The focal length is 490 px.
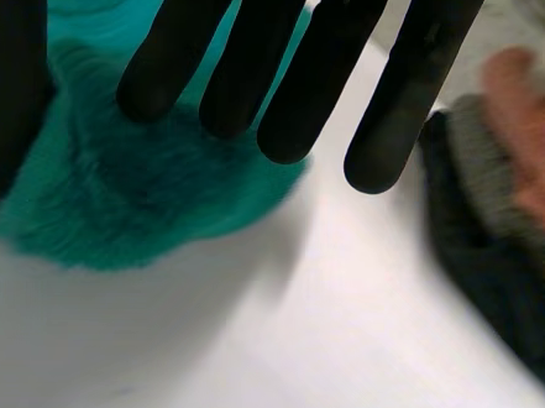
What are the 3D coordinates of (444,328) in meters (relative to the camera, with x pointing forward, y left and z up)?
(0.208, -0.069, -0.050)

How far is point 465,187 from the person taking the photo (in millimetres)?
289

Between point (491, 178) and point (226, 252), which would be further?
point (491, 178)

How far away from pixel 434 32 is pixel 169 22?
0.07 metres

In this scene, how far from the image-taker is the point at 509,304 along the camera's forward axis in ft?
0.73

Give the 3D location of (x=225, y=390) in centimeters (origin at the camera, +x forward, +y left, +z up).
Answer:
(12.4, 1.2, -4.7)

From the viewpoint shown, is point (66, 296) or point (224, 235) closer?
point (66, 296)

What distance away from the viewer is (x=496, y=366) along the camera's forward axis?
0.705 feet

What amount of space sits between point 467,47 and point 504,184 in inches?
15.13

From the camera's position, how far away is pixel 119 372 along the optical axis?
10.8cm

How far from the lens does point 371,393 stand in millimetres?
158

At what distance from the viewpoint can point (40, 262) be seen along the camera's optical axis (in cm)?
10.7

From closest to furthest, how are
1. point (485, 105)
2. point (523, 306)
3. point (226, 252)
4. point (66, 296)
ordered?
1. point (66, 296)
2. point (226, 252)
3. point (523, 306)
4. point (485, 105)

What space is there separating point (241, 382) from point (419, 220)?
0.547 feet

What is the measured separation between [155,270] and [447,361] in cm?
12.6

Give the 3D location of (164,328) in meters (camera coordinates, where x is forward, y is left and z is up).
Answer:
(0.121, 0.027, -0.031)

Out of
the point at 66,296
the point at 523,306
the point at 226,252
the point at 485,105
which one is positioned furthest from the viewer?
the point at 485,105

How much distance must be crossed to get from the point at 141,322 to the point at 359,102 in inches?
10.33

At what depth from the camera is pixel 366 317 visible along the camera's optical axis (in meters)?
0.18

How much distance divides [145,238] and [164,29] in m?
0.06

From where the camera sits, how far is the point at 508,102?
0.787 feet

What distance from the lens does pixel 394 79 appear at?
0.397 feet

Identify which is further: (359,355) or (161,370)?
(359,355)
